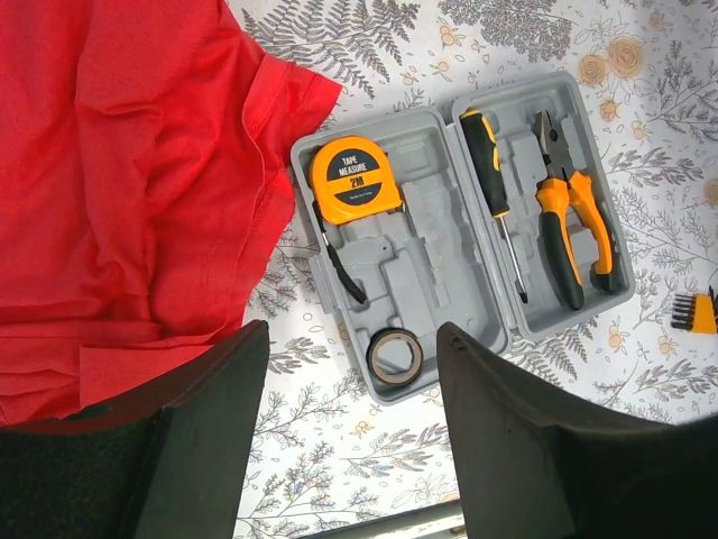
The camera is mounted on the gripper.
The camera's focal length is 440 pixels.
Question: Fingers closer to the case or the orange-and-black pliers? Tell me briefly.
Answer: The answer is the case.

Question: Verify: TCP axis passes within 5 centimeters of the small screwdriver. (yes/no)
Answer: No.

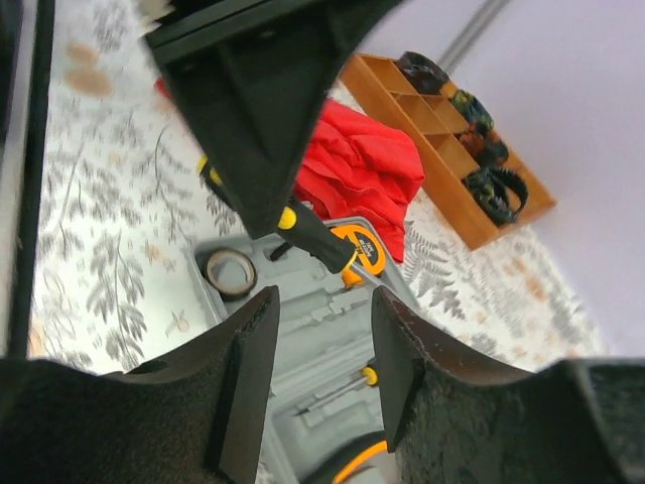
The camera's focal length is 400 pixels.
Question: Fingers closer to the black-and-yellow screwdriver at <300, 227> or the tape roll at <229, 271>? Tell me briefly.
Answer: The answer is the black-and-yellow screwdriver.

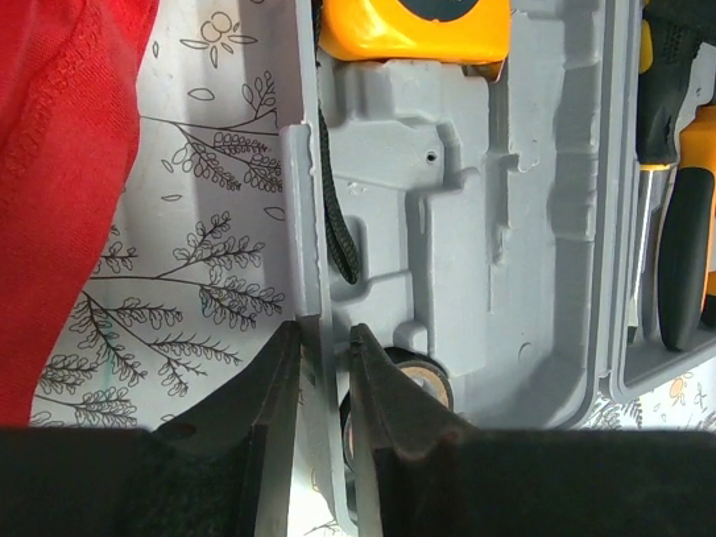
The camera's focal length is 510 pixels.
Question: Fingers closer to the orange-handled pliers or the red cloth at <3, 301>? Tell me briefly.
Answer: The answer is the red cloth.

